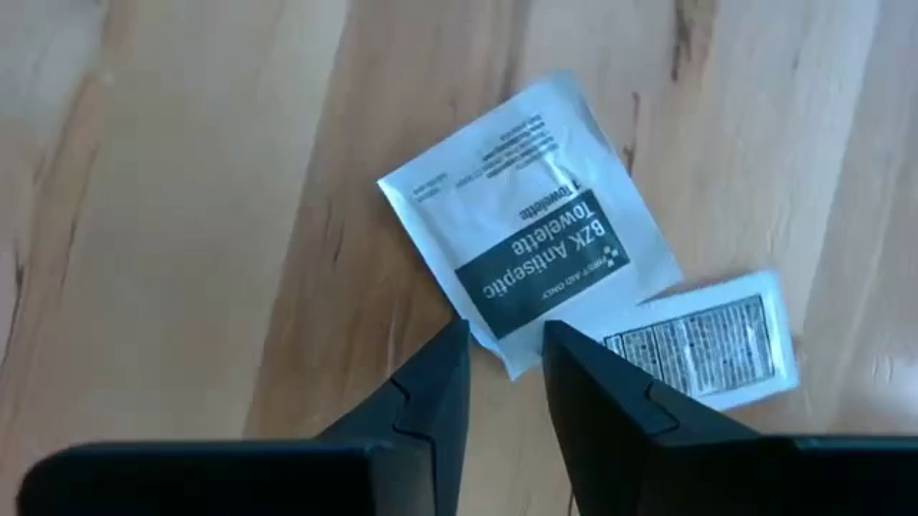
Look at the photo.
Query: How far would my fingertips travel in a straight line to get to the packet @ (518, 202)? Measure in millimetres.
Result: 32 mm
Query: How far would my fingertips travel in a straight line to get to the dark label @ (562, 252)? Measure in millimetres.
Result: 23 mm
